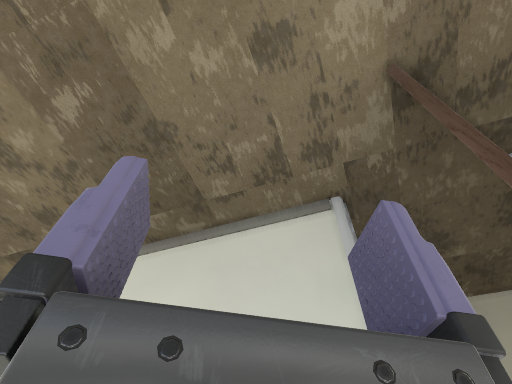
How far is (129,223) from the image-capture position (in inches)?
4.06

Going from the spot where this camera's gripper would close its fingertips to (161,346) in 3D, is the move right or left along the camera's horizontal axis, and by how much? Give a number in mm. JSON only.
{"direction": "left", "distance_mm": 19}

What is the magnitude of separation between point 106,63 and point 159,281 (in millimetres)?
1069

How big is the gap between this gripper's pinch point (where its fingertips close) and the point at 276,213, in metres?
1.537

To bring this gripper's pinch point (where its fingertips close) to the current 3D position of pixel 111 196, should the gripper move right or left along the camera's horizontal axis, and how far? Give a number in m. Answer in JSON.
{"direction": "left", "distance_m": 0.047}

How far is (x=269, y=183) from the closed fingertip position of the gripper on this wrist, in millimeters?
1427

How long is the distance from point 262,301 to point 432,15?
1.277 metres

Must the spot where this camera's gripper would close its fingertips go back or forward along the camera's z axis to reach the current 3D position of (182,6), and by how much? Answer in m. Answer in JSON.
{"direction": "forward", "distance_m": 0.948}

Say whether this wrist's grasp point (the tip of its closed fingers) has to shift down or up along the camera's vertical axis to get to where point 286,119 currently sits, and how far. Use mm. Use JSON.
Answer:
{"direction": "up", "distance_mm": 334}

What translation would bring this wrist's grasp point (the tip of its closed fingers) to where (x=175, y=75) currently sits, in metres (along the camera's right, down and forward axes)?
(-0.333, -0.489, 1.098)

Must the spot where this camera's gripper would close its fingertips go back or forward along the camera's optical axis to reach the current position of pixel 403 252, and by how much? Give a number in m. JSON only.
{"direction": "back", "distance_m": 0.028}

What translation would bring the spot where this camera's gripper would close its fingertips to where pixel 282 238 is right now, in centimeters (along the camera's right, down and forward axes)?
(13.3, 22.7, 138.5)

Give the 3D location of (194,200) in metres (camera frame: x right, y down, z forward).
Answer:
(-0.337, 0.047, 1.638)

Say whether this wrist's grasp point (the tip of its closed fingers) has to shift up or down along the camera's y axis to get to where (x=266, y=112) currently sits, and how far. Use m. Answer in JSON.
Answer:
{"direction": "up", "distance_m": 0.360}

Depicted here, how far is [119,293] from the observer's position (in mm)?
106

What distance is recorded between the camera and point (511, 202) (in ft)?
5.232

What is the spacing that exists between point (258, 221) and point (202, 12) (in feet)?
3.347

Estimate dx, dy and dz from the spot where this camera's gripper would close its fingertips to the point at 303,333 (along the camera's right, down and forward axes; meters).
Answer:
(0.009, 0.021, -0.067)

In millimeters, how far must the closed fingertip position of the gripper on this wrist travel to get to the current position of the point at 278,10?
1161

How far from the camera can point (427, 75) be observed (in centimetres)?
120.5
